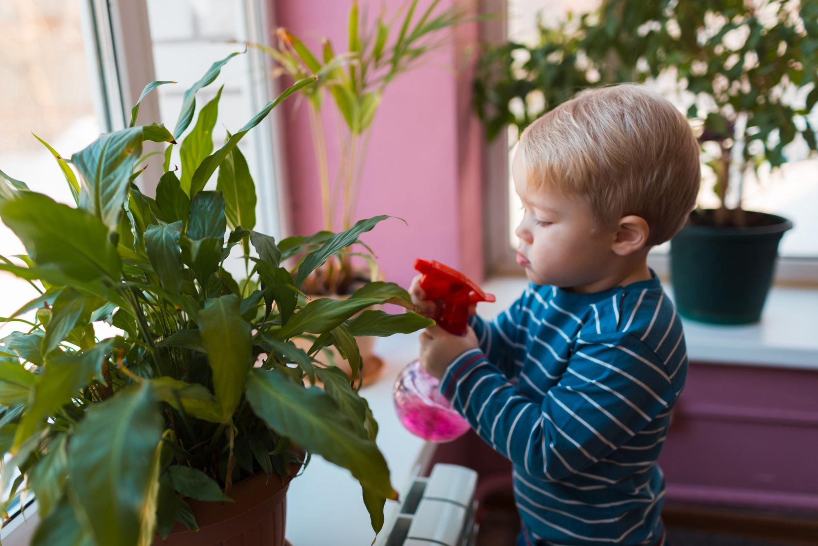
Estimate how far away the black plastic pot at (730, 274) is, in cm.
151.0
